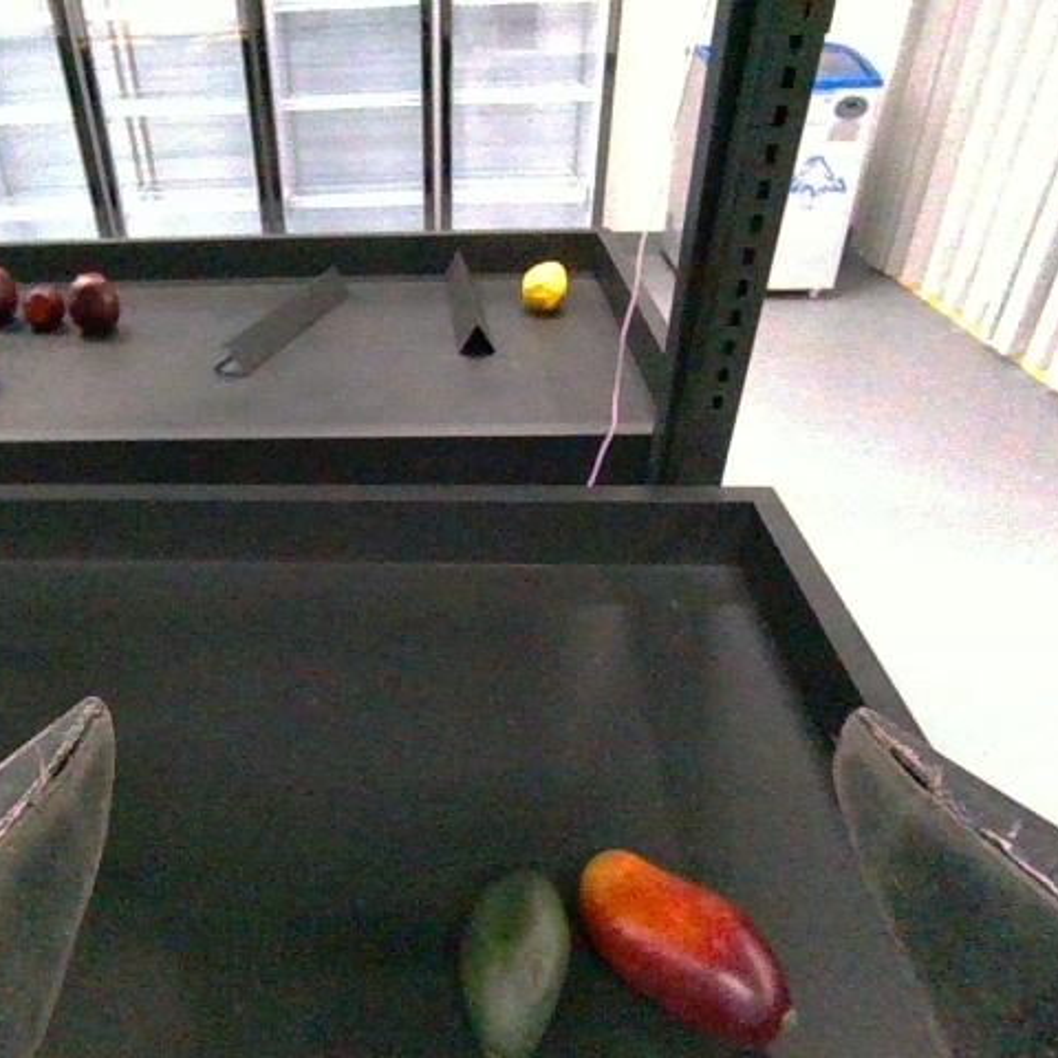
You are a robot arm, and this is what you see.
Q: Moving straight from the camera at a steady speed, which of the yellow fruit near (x=545, y=281) or the elongated red-orange fruit near (x=682, y=946) would be reached later?
A: the yellow fruit
Q: If the photo were flipped upside down, which of the yellow fruit near (x=545, y=281) or the elongated red-orange fruit near (x=682, y=946) would end up nearer the bottom edge?
A: the yellow fruit
Q: If the camera moved only as far as the yellow fruit near (x=545, y=281) is away, would it still fall short of the elongated red-orange fruit near (x=682, y=946)?
A: no
